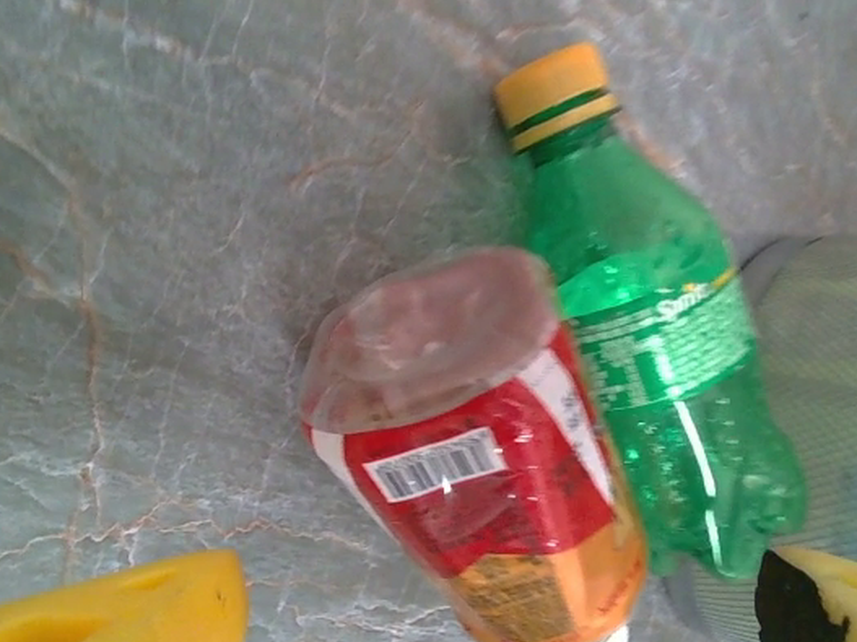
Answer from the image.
> If I widen the canvas only on the side opposite where the green bottle near <665, 360> lies relative to the gripper, do I extend the right or left edge?
Options: left | right
left
> Moving a pointer leftward across the image, is the red-labelled bottle near <472, 499> reached after the green bottle near <665, 360>?
Options: yes | no
yes
